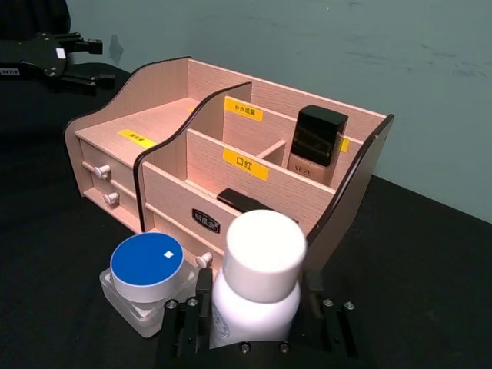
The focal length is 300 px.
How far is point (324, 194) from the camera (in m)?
0.237
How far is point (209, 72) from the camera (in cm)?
39.7
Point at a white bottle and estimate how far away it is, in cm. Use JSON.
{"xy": [257, 291], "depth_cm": 12.3}
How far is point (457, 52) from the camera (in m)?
0.358
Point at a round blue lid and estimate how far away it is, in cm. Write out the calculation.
Pixel: (146, 259)
Endpoints: (111, 259), (183, 259)
Size in the image = 183 - 111 = 72 px
Real size ≈ 5.3 cm
Distance = focal length × real size / size in the image = 300 × 5.3 / 72 = 22.1 cm
